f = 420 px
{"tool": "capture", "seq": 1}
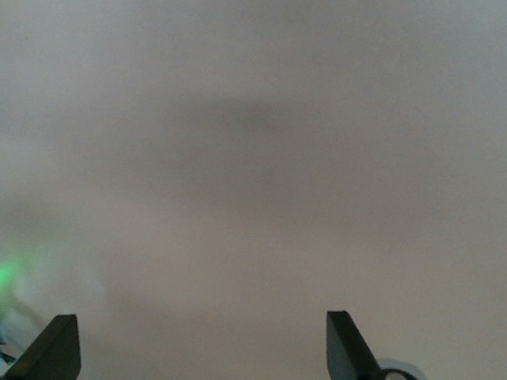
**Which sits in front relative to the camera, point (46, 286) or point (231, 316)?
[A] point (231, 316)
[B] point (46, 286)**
[A] point (231, 316)

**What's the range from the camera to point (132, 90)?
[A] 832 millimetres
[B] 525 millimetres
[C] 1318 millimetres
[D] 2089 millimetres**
[B] 525 millimetres

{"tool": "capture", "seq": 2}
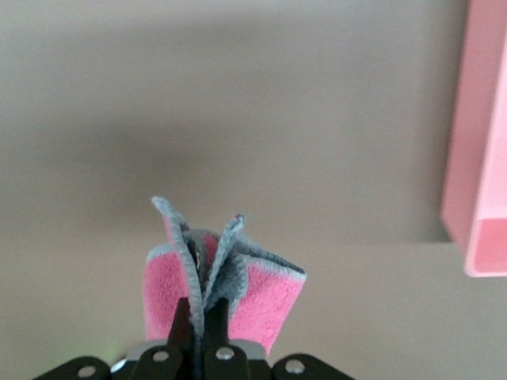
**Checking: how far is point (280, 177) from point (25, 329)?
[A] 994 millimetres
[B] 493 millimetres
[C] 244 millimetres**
[B] 493 millimetres

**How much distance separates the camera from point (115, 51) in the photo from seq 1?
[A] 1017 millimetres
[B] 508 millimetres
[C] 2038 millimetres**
[B] 508 millimetres

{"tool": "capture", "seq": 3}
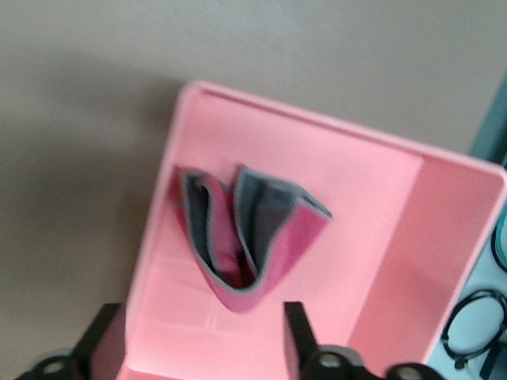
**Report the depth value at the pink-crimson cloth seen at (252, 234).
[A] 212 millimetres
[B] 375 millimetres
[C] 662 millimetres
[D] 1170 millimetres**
[B] 375 millimetres

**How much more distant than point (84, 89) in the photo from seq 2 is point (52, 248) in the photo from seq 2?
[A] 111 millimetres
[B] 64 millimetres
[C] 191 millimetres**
[A] 111 millimetres

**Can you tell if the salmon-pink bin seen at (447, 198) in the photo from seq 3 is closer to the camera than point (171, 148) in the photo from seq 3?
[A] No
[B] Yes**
[A] No

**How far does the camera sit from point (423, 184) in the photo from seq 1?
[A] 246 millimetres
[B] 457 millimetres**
[B] 457 millimetres

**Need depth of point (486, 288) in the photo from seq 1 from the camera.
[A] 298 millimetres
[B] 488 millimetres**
[B] 488 millimetres

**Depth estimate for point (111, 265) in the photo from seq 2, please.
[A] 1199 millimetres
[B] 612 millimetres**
[B] 612 millimetres

